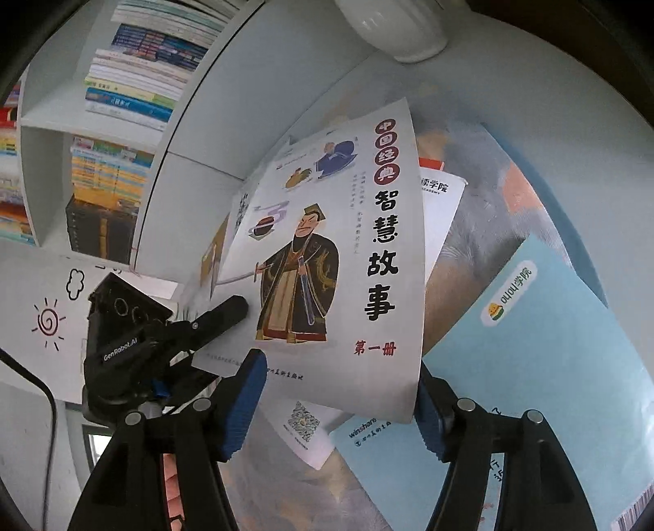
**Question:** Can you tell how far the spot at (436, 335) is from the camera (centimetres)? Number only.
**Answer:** 13.6

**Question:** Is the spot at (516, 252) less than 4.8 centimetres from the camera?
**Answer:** no

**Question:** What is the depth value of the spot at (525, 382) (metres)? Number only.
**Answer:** 0.089

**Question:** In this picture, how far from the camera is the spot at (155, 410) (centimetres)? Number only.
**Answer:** 13.1

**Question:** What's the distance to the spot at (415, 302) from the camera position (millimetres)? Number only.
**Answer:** 134

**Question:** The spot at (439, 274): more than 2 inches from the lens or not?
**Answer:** yes

